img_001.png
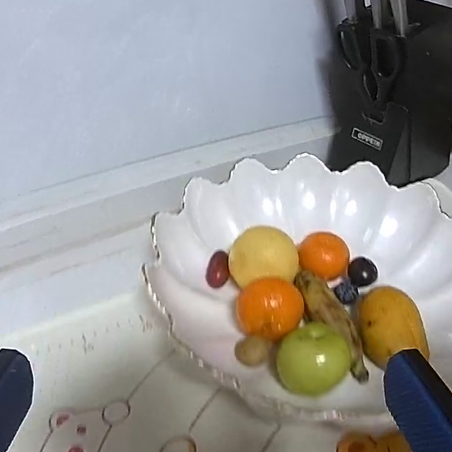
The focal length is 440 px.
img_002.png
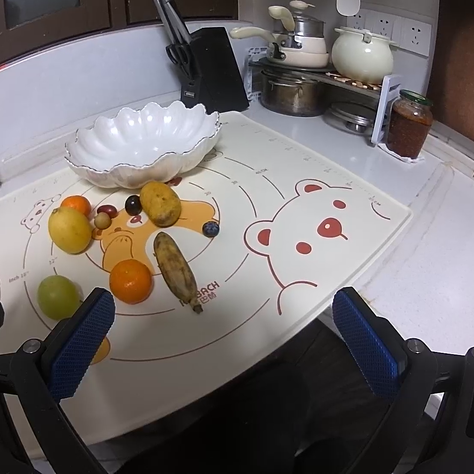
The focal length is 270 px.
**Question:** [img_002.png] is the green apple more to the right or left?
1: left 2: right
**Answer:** 1

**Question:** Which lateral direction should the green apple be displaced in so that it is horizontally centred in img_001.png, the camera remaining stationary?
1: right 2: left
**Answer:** 2

